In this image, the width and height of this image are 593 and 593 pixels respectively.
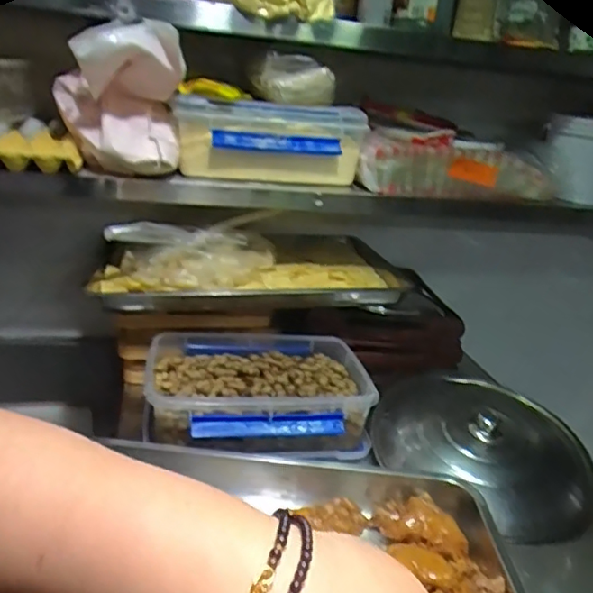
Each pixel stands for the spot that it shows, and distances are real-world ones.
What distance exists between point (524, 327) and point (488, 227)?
373 mm

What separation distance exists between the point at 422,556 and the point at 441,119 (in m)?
0.838

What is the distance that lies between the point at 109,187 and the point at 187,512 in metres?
0.856

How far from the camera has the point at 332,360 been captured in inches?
40.75

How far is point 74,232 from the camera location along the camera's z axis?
3.555 feet

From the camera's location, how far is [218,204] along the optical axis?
1040 millimetres

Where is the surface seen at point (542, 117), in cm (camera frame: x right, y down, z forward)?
(50.3, -36.6, 115.6)

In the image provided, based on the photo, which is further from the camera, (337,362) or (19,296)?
(19,296)

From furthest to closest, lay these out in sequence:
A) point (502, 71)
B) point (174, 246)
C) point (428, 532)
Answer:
point (502, 71), point (174, 246), point (428, 532)

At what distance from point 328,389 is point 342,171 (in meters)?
0.392

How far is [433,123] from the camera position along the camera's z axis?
45.66 inches

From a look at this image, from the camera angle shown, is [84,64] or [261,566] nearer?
[261,566]

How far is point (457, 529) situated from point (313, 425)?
0.248 metres

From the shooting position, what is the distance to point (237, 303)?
3.315 feet

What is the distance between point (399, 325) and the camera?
1110mm

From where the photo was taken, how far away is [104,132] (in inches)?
33.66

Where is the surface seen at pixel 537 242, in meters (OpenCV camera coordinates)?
(0.656, -0.146, 1.537)

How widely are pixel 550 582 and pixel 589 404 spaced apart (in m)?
1.169

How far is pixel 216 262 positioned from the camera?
97.6cm

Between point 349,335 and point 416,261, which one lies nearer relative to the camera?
point 349,335

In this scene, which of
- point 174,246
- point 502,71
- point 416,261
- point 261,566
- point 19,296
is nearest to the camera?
point 261,566

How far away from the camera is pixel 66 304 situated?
1.260 meters

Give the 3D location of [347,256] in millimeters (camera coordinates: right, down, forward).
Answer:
(111, -87, 1228)
